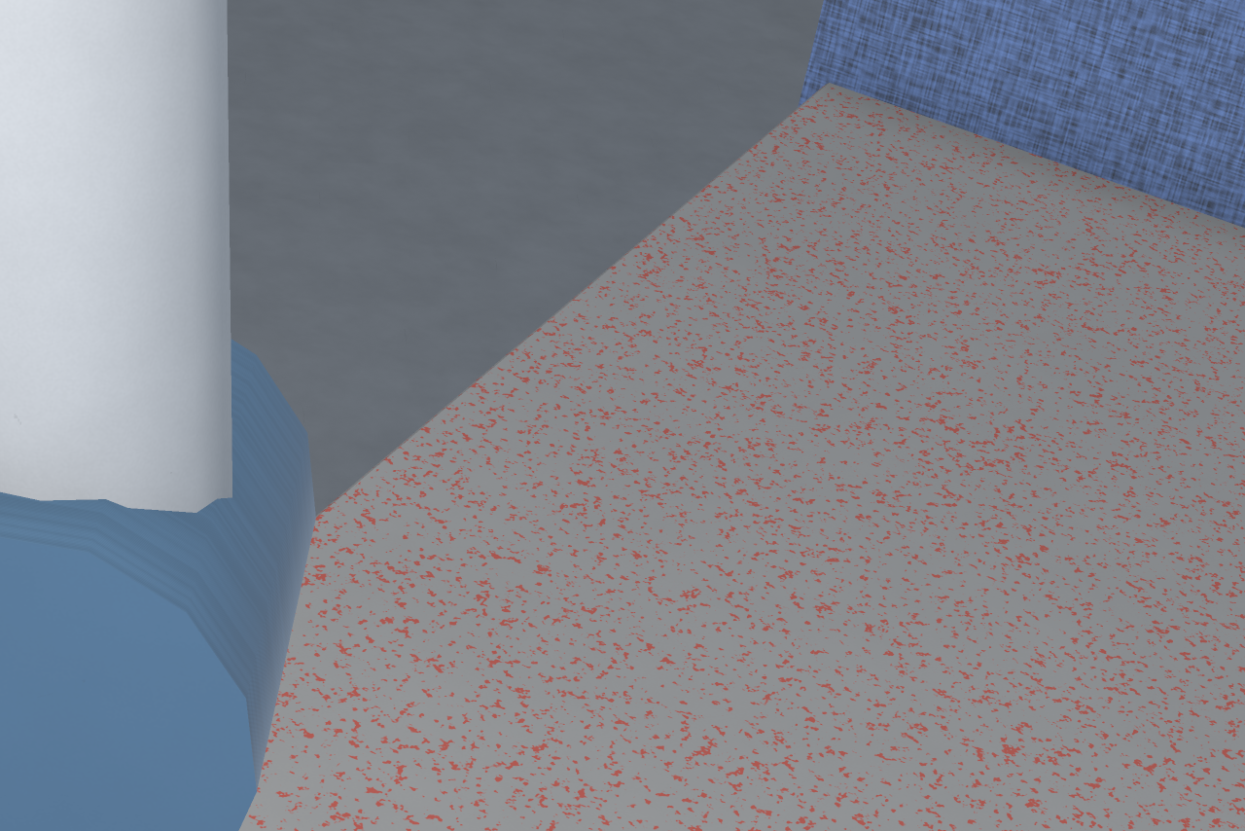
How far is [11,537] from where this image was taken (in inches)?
24.31

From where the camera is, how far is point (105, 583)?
0.621 m

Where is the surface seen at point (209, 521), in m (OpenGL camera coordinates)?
(-0.085, -0.022, -0.654)

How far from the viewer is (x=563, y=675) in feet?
3.324

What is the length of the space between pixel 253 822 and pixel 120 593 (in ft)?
1.001

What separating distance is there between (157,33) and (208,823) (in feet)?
0.533

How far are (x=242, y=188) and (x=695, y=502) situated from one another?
1.736 meters

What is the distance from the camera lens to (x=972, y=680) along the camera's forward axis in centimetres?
105.8

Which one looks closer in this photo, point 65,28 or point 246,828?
point 65,28

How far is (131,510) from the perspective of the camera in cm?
63.9

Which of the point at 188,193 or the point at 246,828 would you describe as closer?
the point at 188,193

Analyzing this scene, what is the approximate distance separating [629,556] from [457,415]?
0.100m

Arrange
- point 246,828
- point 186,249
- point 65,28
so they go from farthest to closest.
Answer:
point 246,828
point 186,249
point 65,28

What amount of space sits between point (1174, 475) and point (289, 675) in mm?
394

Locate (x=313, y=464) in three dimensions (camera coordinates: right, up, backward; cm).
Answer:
(-23.4, -3.7, -241.8)

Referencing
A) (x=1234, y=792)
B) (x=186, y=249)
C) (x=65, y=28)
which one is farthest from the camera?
(x=1234, y=792)

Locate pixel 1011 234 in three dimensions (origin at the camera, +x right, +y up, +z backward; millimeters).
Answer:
(168, 78, -1381)

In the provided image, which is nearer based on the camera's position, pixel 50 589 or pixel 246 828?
pixel 50 589

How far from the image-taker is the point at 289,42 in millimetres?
3108

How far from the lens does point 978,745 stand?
1025 mm

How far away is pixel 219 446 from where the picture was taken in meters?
0.658

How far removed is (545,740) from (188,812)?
34.0cm

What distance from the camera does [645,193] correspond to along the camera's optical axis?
116.70 inches
